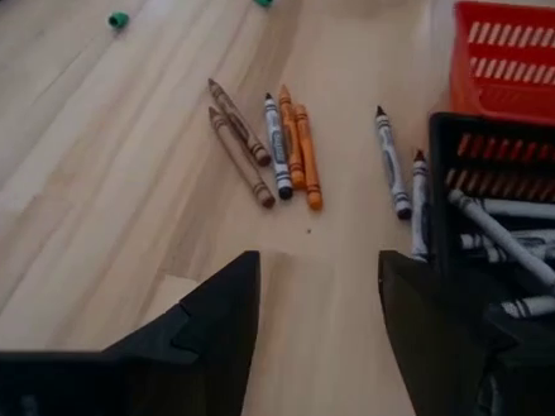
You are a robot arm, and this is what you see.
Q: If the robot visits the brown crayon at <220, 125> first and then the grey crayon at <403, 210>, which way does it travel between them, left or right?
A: Right.
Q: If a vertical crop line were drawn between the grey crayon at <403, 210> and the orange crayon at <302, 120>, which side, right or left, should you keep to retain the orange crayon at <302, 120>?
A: Left.
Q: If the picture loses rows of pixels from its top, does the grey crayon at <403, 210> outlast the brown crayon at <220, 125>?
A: Yes.
